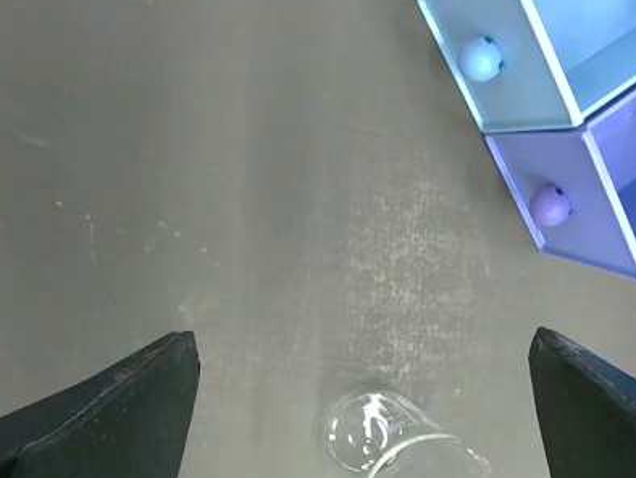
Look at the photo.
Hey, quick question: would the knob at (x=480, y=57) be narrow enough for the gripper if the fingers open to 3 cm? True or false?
true
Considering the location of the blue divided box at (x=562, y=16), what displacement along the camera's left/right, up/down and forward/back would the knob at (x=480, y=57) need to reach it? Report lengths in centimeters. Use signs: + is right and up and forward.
+5.1, +3.7, +4.8
